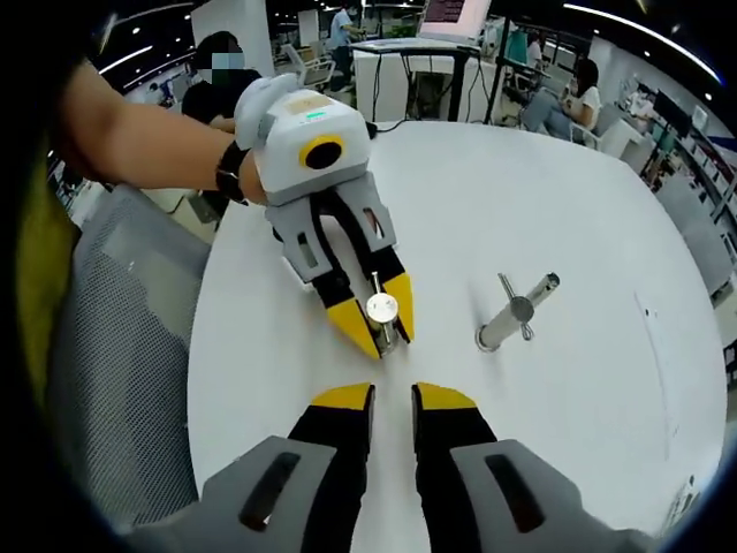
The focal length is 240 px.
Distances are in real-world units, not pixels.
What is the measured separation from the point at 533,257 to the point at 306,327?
25.4 cm

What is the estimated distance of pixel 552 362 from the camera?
18.1 centimetres

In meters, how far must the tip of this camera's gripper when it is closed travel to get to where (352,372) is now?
0.067

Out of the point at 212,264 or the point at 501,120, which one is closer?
the point at 212,264

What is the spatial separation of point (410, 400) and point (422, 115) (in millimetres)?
2439

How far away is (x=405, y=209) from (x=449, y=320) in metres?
0.144

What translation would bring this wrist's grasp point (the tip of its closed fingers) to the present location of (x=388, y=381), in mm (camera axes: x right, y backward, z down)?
(0, -56, 20)

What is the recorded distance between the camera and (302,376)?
182 mm

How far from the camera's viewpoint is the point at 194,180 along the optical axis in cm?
18.6

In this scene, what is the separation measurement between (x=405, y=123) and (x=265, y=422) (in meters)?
0.521

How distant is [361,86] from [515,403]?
189.8 cm

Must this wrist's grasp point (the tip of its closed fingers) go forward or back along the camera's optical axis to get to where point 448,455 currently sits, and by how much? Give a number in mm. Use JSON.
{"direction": "back", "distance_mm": 69}

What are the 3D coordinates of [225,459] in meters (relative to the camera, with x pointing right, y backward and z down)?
(-0.139, -0.135, 0.158)

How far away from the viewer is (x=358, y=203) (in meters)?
0.172

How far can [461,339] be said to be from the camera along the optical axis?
19.8 centimetres

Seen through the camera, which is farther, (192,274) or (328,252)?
(192,274)

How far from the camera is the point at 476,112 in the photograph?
1509 mm

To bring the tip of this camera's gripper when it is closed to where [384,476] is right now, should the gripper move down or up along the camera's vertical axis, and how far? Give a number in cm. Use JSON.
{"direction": "down", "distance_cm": 8.7}

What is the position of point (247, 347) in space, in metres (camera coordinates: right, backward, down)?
(-0.126, -0.194, 0.063)

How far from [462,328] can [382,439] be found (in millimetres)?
115

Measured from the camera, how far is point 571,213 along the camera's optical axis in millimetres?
290

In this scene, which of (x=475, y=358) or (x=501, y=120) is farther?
(x=501, y=120)

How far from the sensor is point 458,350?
0.634 ft

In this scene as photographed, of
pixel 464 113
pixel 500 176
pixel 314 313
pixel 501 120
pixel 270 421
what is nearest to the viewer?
pixel 270 421

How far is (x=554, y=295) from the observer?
218mm

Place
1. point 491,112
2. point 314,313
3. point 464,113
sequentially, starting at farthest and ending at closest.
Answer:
point 464,113 > point 491,112 > point 314,313

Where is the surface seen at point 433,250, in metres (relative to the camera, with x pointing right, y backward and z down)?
(0.052, -0.248, -0.029)
